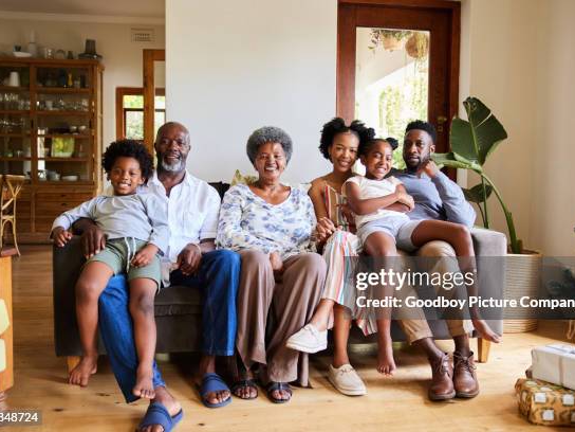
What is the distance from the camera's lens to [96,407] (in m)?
2.08

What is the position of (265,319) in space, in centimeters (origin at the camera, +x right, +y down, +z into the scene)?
(-9, 42, 220)

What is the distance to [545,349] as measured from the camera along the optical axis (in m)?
2.09

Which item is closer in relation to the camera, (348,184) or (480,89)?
(348,184)

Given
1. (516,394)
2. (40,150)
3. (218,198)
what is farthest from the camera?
(40,150)

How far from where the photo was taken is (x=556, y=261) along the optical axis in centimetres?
354

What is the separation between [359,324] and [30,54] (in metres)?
6.24

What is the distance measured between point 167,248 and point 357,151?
1.09 metres

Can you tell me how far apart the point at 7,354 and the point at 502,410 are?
1.87 m

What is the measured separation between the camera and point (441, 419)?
199 cm

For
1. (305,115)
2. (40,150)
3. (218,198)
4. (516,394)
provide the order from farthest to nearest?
(40,150) → (305,115) → (218,198) → (516,394)

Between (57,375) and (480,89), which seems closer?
(57,375)

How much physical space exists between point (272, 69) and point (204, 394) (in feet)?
7.56

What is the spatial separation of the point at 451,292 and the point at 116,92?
6.25m

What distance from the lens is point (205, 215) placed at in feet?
8.37

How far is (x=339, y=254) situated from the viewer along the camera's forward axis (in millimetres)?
2315

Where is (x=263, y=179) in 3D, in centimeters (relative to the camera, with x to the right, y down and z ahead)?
(-11, -17, 256)

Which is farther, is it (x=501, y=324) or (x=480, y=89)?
(x=480, y=89)

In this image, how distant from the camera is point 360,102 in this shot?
400 centimetres

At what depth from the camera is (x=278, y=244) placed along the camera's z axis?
96.5 inches

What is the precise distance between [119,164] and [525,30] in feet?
10.4

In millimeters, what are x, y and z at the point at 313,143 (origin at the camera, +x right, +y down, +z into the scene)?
(180, -503, 3731)

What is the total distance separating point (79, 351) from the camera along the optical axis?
2245mm
